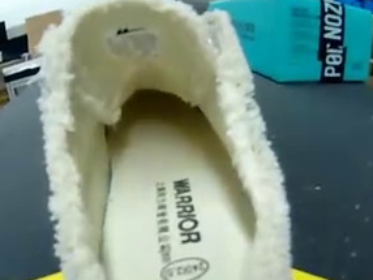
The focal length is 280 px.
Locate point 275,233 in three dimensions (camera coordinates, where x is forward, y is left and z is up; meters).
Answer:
(0.070, -0.025, -0.026)

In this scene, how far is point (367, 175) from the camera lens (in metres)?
0.174

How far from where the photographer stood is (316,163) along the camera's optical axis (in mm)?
193

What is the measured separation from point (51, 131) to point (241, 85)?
71mm

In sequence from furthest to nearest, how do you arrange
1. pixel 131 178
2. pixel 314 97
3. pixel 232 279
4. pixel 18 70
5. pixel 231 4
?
pixel 18 70, pixel 231 4, pixel 314 97, pixel 131 178, pixel 232 279

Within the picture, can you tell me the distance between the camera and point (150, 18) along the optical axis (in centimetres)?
11.1

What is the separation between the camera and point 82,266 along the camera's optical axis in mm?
65

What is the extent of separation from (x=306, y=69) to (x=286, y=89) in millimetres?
64

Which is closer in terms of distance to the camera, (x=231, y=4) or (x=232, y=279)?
(x=232, y=279)

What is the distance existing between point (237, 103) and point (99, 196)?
69 millimetres

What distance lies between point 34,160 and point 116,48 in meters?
0.162

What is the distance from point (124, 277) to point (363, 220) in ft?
0.446

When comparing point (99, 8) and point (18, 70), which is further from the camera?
point (18, 70)

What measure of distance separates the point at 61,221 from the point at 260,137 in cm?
6.9

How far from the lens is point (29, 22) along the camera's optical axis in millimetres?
1461

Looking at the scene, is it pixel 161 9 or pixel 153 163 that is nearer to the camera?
pixel 161 9

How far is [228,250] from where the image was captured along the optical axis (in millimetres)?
89

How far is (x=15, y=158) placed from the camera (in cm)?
23.4

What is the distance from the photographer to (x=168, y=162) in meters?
0.140

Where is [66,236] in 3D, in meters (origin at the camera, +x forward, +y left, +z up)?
(0.069, 0.035, -0.027)

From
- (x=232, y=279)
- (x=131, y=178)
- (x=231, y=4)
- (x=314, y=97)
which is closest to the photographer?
(x=232, y=279)

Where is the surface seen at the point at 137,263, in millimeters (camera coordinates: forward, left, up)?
(87, 17, -43)

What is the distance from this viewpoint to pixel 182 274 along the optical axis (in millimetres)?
82
